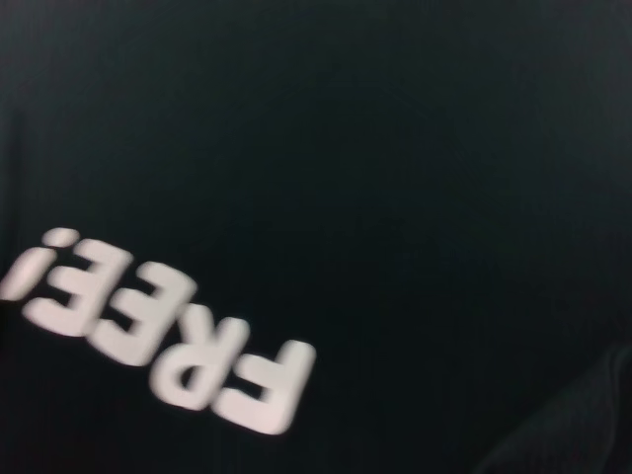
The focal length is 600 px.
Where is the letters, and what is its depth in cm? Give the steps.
Pixel: (159, 327)
Endpoints: (137, 366), (188, 276)
Span in the image = sqrt((188 - 137)^2 + (366 - 276)^2) = 103 px
True span: about 5.1 cm
Depth = focal length * true span / span in the image = 600 * 5.1 / 103 = 29.7 cm
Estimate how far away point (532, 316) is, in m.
0.28
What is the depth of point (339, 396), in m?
0.28
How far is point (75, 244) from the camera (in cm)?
33.7
